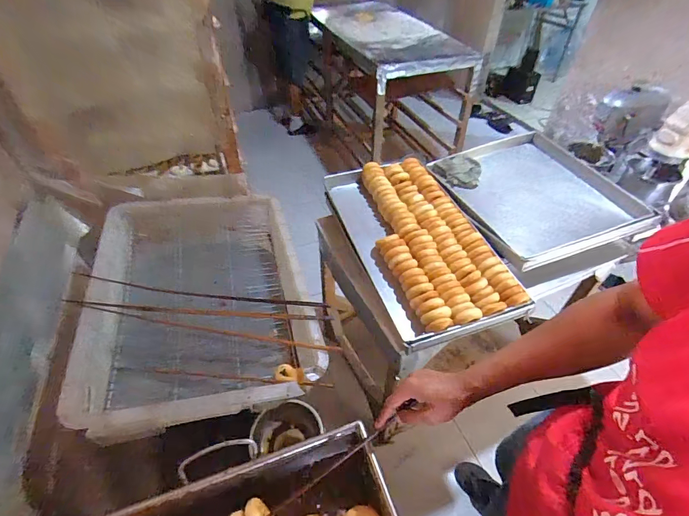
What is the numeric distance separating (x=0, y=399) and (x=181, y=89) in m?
1.05

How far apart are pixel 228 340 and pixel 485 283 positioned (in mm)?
664

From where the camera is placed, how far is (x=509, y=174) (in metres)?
1.29

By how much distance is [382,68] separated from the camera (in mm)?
1828

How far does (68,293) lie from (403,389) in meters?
0.73

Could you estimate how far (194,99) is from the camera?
125.2cm

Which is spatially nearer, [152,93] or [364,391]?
[152,93]

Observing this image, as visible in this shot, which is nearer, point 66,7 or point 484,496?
point 66,7

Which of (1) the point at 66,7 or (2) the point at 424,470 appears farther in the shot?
(2) the point at 424,470

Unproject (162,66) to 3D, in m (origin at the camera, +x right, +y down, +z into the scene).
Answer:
(-0.569, -0.602, 1.134)

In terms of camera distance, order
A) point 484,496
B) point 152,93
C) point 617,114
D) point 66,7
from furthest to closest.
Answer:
point 617,114
point 484,496
point 152,93
point 66,7

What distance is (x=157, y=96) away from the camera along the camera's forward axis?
1.14 meters

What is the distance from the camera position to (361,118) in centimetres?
264.2

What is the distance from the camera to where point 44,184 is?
0.96 metres

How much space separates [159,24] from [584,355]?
127.3 cm

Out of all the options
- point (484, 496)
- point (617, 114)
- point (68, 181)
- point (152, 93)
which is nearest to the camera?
point (68, 181)

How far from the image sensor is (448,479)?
4.329 ft

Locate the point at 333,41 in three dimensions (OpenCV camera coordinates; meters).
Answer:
(-0.068, -1.363, 2.271)

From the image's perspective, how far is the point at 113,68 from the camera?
0.98 metres

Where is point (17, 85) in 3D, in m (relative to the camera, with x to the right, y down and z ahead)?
(-0.747, -0.395, 0.827)

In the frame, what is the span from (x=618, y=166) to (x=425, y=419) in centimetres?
233.9

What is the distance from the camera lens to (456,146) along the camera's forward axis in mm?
2301

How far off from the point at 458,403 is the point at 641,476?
0.960 feet
